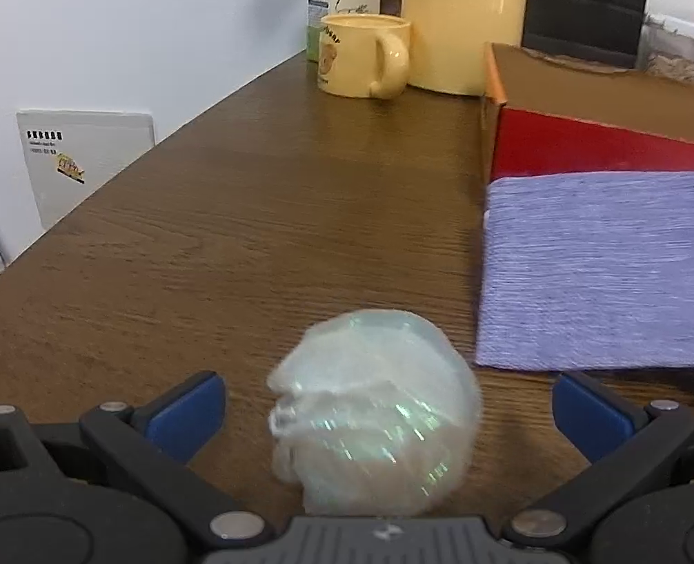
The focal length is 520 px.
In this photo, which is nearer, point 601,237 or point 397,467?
point 397,467

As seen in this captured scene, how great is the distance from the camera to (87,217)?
1.003ft

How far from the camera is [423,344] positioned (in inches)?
5.32

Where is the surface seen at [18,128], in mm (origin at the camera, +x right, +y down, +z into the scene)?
(-811, -354, 1034)

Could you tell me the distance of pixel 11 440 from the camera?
3.19 inches

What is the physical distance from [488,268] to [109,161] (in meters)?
1.010

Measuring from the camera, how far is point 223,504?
0.226 feet

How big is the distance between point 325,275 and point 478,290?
0.252 feet

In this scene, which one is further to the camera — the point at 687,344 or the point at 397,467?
the point at 687,344

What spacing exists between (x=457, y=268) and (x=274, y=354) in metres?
0.109

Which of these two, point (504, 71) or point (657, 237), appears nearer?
point (657, 237)

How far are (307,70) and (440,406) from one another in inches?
21.80

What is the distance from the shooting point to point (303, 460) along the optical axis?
0.121 metres

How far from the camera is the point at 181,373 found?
20.6 centimetres

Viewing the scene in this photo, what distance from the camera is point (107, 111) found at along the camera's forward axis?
0.952 m

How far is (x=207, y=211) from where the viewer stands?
1.026ft

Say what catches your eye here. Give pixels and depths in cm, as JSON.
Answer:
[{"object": "shiny ball", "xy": [377, 419], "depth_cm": 12.0}]

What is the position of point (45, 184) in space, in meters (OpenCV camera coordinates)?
(-0.750, -0.225, 1.104)
